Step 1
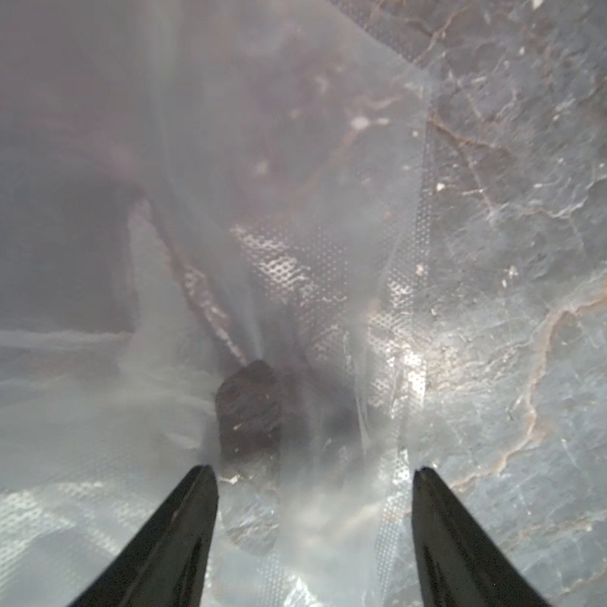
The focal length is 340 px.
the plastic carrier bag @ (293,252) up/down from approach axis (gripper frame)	up: 5 centimetres
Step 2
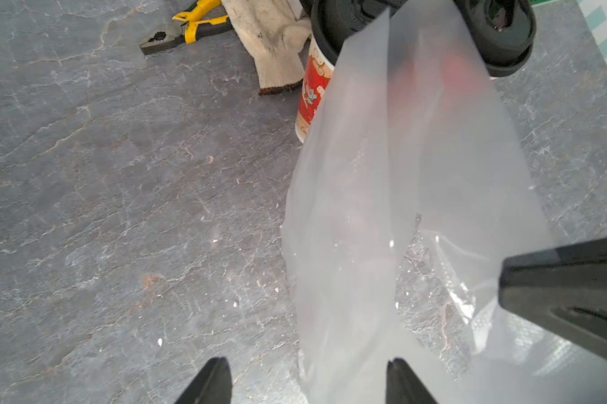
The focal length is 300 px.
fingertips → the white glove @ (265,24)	41 centimetres
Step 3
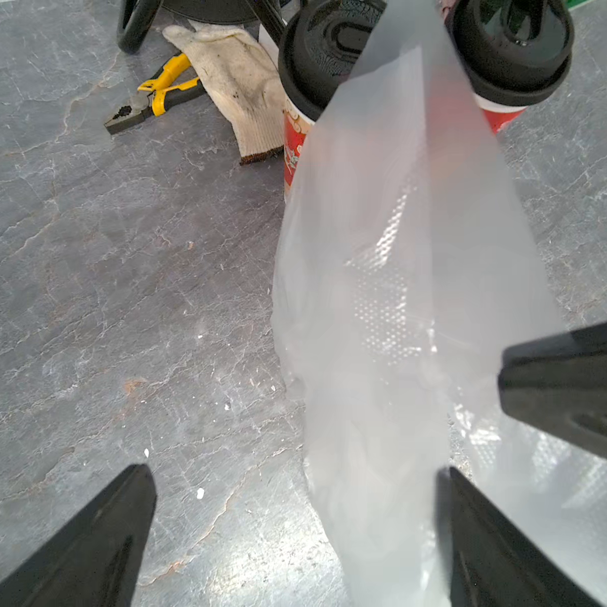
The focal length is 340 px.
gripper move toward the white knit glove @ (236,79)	left: 6 centimetres, up: 12 centimetres and forward: 38 centimetres
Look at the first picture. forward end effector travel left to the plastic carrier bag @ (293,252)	4 centimetres
